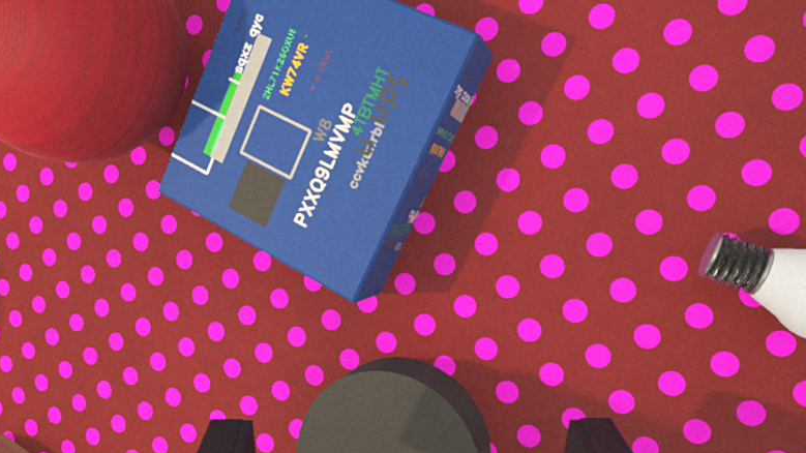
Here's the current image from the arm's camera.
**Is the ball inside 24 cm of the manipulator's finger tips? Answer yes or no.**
Yes

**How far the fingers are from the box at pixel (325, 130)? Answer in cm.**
8.4

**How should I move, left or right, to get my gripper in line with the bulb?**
right

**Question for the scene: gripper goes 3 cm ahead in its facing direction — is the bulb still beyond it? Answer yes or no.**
No

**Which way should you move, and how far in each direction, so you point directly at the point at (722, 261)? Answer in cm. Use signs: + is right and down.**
[7.2, -4.0]

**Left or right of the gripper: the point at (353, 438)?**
left

